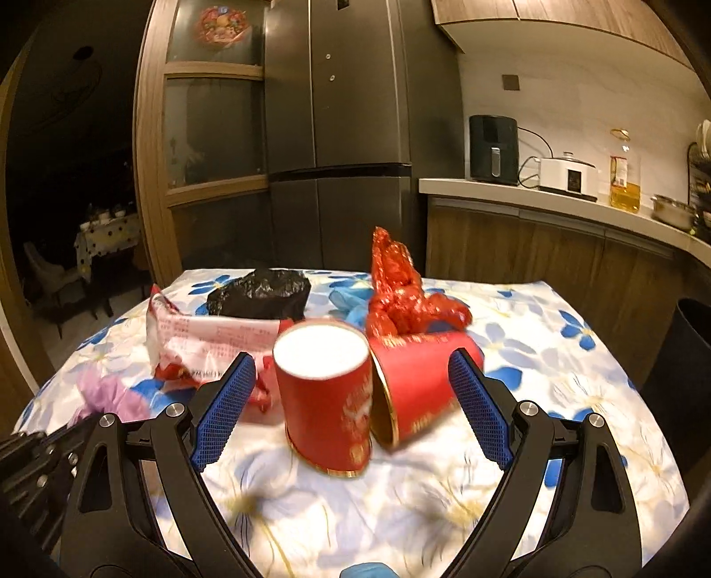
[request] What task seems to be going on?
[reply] Possibly picking up or tidying items on a table
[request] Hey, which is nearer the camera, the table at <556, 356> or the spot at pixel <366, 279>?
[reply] The table at <556, 356>.
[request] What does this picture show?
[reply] Black gripper jaws reach over a table with a floral cloth holding red cylindrical containers and crumpled plastic bags, with a kitchen counter and a large refrigerator behind.
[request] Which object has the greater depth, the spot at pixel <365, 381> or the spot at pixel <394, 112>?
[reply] The spot at pixel <394, 112>.
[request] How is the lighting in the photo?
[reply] Bright over the table and kitchen, dark in the room at left
